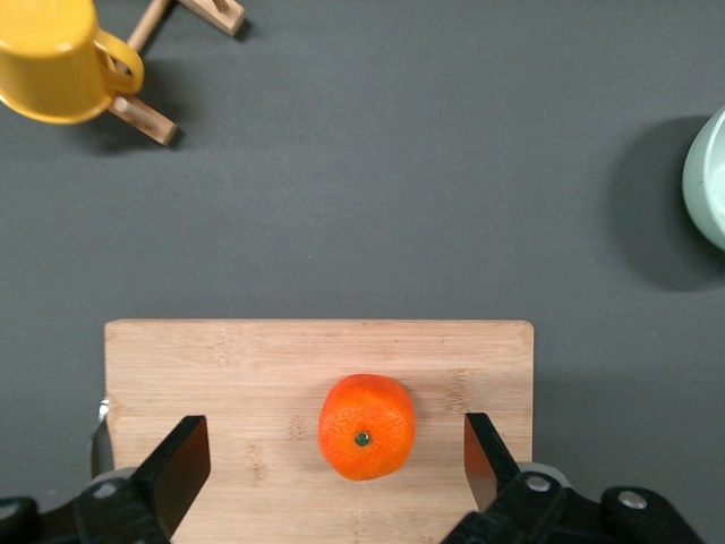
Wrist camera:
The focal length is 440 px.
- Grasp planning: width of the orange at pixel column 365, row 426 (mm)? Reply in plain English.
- The true width of the orange at pixel column 365, row 426 is 65mm.
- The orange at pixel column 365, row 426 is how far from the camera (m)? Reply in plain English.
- The distance between the lens and the orange at pixel column 365, row 426 is 0.281m.
